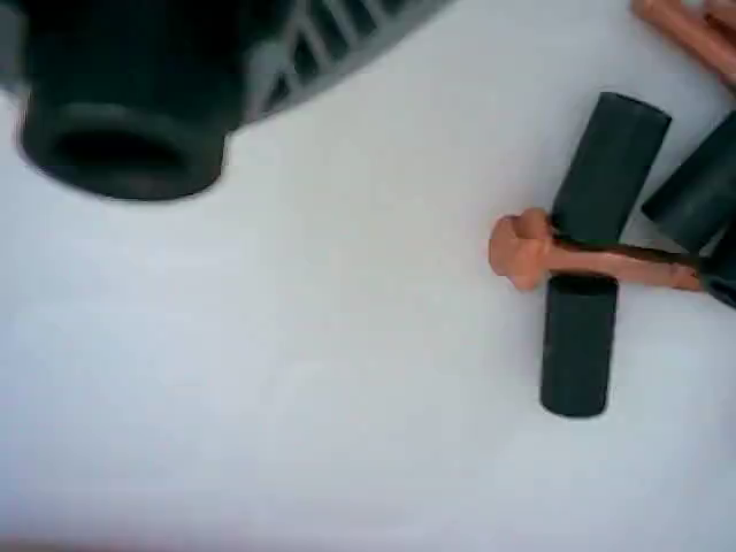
[request] Along the viewing direction, how far away is pixel (x=205, y=531)? Answer in m. Answer in JSON.
[reply] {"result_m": 0.228}
[request] What is the distance between the camera and pixel (x=81, y=451)? Answer in m. Answer in JSON.
[reply] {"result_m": 0.236}
[request] So how far is pixel (x=205, y=531) from pixel (x=81, y=451)? Answer in m. Answer in JSON.
[reply] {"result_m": 0.067}
